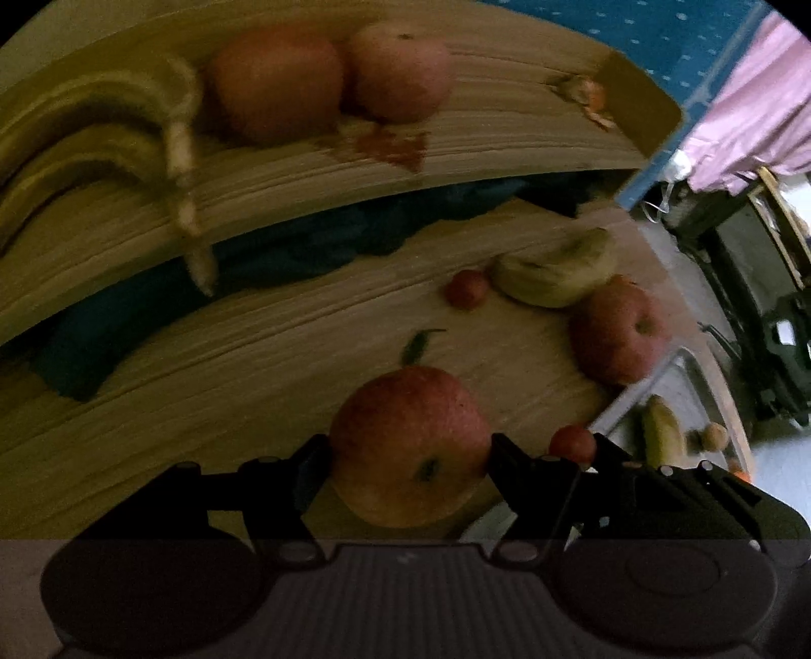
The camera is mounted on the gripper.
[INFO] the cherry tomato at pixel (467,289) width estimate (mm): 30
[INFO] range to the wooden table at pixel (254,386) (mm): 188
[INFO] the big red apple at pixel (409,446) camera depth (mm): 123
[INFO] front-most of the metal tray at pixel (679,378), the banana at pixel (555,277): banana
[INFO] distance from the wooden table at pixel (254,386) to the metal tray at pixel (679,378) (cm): 34
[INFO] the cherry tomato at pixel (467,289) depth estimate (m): 0.22
